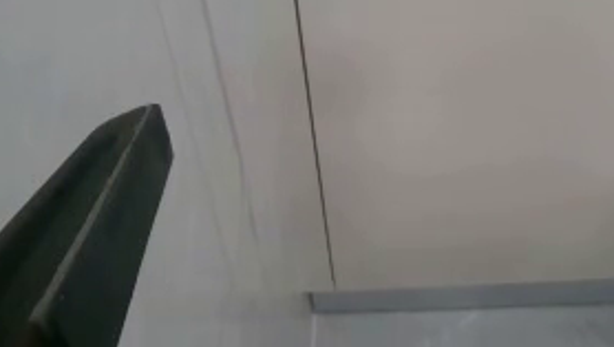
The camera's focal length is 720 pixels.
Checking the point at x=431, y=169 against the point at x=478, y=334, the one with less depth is the point at x=431, y=169.
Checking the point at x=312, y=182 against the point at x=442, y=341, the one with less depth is the point at x=312, y=182.
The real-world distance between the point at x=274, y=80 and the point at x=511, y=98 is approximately 19.5 cm.
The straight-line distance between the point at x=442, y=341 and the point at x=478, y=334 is 4.3 cm.
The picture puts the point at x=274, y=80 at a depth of 56.7 cm.
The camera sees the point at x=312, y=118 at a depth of 59.3 cm.
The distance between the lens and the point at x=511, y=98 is 58.1 cm.
